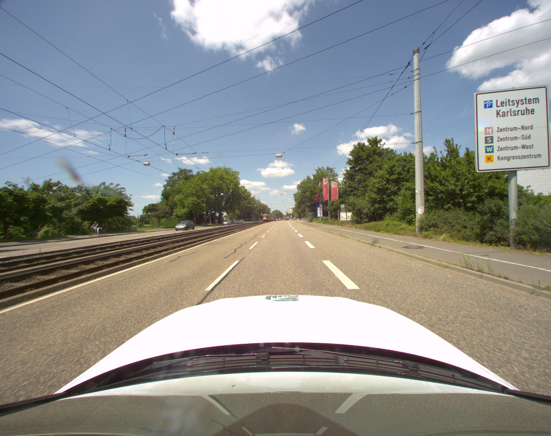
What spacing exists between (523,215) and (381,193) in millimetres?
17300

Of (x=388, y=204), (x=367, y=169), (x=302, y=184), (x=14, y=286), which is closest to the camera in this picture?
(x=14, y=286)

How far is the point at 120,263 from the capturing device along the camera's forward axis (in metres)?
7.53

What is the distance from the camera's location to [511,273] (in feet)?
15.8

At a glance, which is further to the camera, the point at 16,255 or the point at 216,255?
the point at 16,255

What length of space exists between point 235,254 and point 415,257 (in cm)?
690

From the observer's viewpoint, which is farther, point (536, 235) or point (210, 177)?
point (210, 177)

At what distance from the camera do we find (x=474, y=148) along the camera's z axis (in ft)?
25.9

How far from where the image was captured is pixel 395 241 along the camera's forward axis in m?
10.9

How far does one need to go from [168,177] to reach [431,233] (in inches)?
2423

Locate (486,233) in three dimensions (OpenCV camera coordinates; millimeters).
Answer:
(8687, 708, 8628)

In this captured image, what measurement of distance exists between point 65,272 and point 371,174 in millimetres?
34717

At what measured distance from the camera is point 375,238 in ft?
41.6

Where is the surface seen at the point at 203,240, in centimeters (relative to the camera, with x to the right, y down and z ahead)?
(-566, 170, 1539)

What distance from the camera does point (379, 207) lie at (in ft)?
83.1

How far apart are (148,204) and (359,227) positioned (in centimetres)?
3817

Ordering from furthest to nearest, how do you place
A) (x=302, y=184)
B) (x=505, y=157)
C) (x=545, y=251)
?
(x=302, y=184) > (x=505, y=157) > (x=545, y=251)

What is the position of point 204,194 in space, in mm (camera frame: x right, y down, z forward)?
(-18975, -5718, 52488)

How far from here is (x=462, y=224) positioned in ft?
32.8

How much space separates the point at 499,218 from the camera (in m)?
9.86

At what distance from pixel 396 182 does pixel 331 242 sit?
642 inches

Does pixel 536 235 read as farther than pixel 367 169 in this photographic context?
No

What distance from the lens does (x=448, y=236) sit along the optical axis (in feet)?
34.1
